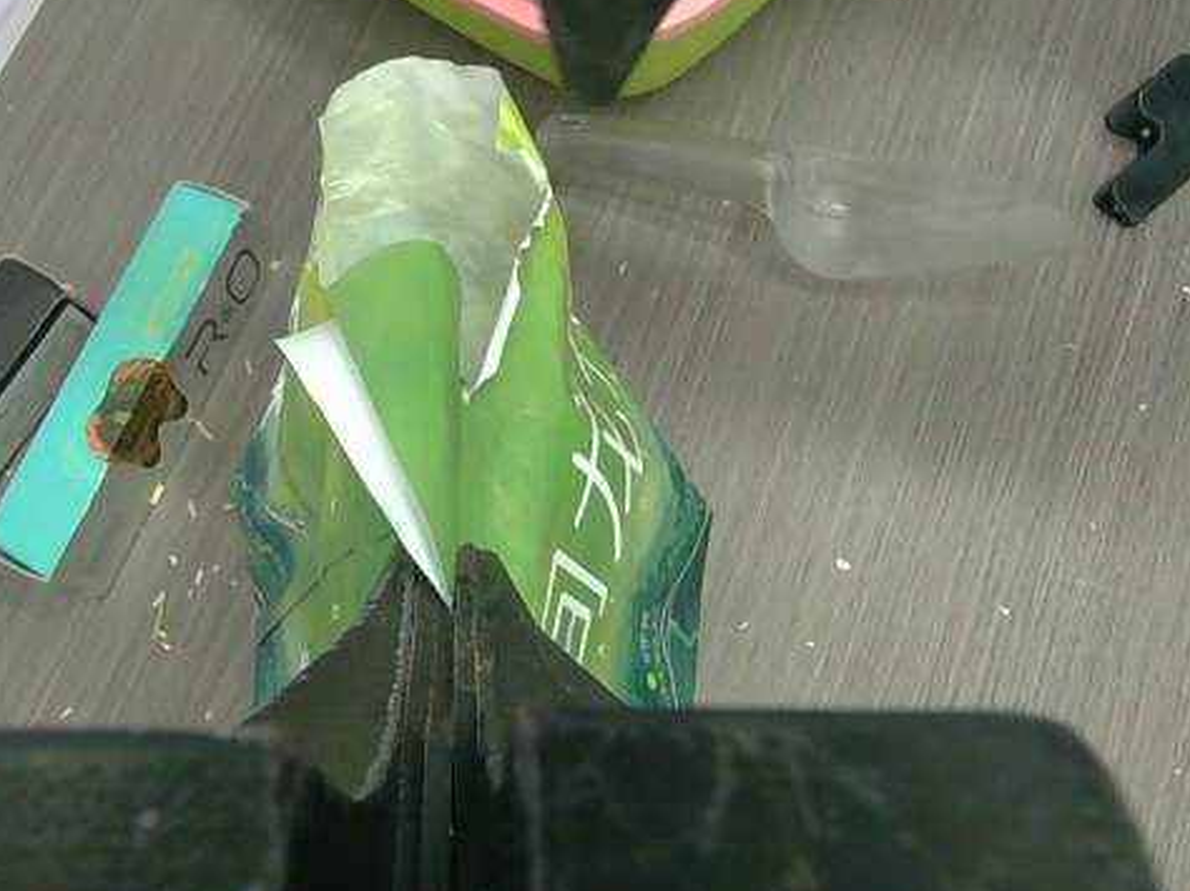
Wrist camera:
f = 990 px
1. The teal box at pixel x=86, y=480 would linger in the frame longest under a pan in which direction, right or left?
Left
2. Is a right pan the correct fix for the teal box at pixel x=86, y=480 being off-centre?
No
